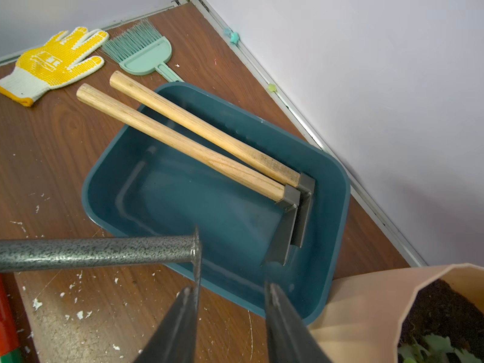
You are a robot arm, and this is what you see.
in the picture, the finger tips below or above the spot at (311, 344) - above
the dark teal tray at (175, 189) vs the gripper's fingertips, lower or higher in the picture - higher
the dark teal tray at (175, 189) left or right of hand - left
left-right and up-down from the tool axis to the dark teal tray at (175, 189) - 92 millimetres left, 82 millimetres down
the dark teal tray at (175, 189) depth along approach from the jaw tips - 255 millimetres
